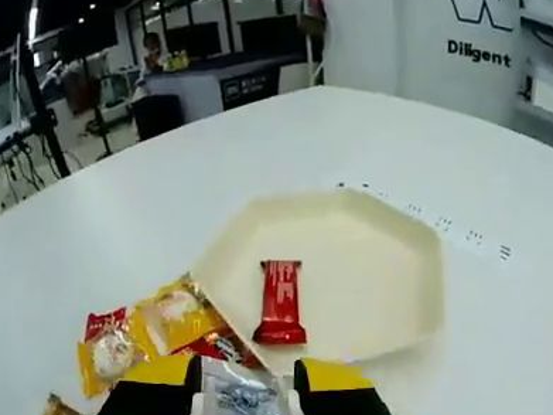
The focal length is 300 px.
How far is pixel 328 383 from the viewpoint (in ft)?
0.28

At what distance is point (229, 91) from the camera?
6.860 feet

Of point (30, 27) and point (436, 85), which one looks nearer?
point (436, 85)

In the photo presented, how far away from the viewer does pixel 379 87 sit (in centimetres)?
219.7

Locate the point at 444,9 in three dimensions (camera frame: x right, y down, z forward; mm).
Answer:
(1363, -1547, 1683)

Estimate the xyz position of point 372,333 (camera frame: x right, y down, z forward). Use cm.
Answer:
(7.4, 9.2, 20.2)

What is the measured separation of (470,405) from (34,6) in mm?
6049

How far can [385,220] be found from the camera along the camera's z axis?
0.959 feet

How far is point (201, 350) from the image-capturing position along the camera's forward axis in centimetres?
19.1

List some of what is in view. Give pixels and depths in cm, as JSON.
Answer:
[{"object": "cream hexagonal tray", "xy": [376, 279], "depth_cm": 24.8}]

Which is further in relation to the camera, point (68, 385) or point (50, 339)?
point (50, 339)

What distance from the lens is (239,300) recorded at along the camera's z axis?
0.780 ft

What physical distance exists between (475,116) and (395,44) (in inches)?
33.17

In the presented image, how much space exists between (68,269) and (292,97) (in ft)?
2.58

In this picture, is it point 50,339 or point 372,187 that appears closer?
point 50,339

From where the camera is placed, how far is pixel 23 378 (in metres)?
0.16

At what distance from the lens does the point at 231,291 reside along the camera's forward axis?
24.6 centimetres

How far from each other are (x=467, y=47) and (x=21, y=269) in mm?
2689
